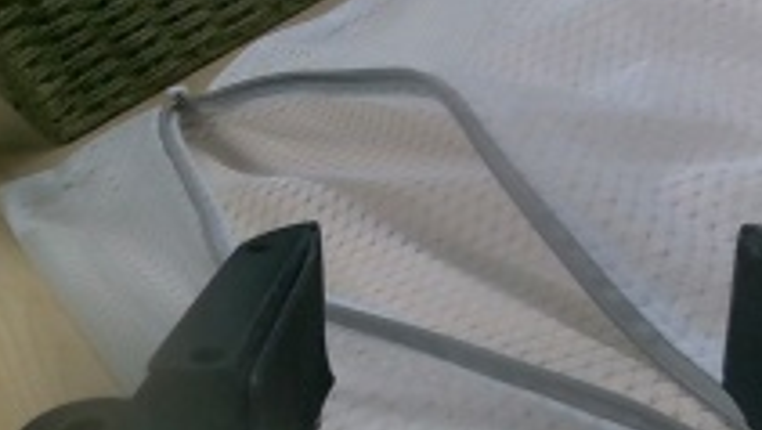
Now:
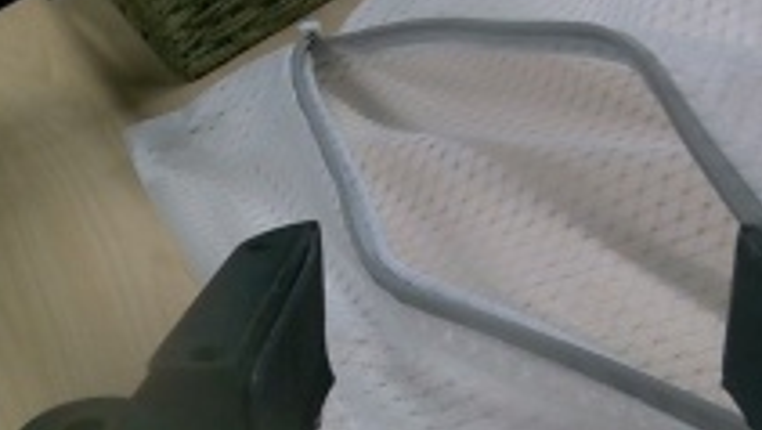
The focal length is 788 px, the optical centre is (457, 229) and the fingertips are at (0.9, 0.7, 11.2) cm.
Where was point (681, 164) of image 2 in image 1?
[489, 185]
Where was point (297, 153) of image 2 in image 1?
[167, 200]
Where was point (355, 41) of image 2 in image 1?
[218, 99]
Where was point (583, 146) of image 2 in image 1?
[414, 176]
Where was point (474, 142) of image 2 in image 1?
[323, 180]
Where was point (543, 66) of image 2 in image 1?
[384, 116]
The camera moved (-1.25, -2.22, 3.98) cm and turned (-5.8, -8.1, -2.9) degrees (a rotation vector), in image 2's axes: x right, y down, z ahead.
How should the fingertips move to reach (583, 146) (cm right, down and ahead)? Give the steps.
Same point in image 1: (414, 176)
Lens distortion: small
Without the rotation = (414, 176) rotated by (5.8, 8.1, 2.9) degrees = (531, 95)
Disparity in x = 531 - 583 = -52 px
Pixels from centre = 531 - 457 = 74 px
Depth = (focal length × move right - pixels from centre × move ahead) / disparity = (788 × (-1.25) - 74 × 3.98) / (-52) = (-985 - 294.52) / (-52) = -1279.52 / (-52) = 24.6 cm
Right of the camera = (x - centre x) × depth / focal length = (583 - 457) × 24.6 / 788 = 3.9 cm
Down from the camera = (y - centre y) × depth / focal length = (146 - 229) × 24.6 / 788 = -2.6 cm
From the fingertips = (right, down, depth) - fingertips = (3.9, -2.6, 24.6) - (0.9, 0.7, 11.2) = (3.0, -3.3, 13.4) cm
Would the fingertips close on that exact spot? no
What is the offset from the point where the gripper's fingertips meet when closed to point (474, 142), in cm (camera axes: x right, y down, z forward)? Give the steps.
Same point in image 1: (323, 180)
Lens distortion: small
Without the rotation = (323, 180) rotated by (5.8, 8.1, 2.9) degrees = (439, 96)
Disparity in y = 96 - 142 = -46 px
Pixels from centre = 96 - 229 = -133 px
Depth = (focal length × move down - pixels from centre × move ahead) / disparity = (788 × (-2.22) - (-133) × 3.98) / (-46) = (-1749.36 - (-529.34)) / (-46) = -1220.02 / (-46) = 26.5 cm
Right of the camera = (x - centre x) × depth / focal length = (474 - 457) × 26.5 / 788 = 0.6 cm
Down from the camera = (y - centre y) × depth / focal length = (142 - 229) × 26.5 / 788 = -2.9 cm
From the fingertips = (right, down, depth) - fingertips = (0.6, -2.9, 26.5) - (0.9, 0.7, 11.2) = (-0.3, -3.6, 15.3) cm
Would the fingertips close on that exact spot? no
